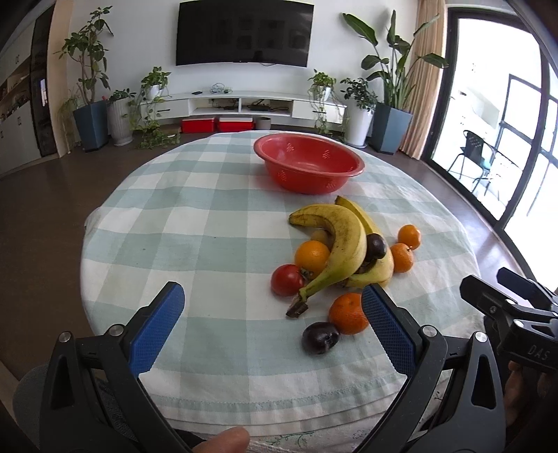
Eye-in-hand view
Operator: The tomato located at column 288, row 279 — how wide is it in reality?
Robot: 32mm.
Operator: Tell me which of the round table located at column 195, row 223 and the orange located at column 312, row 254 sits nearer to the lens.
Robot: The orange.
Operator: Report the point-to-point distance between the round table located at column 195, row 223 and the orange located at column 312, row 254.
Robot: 158mm.
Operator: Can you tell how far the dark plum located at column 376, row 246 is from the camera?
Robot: 199mm.
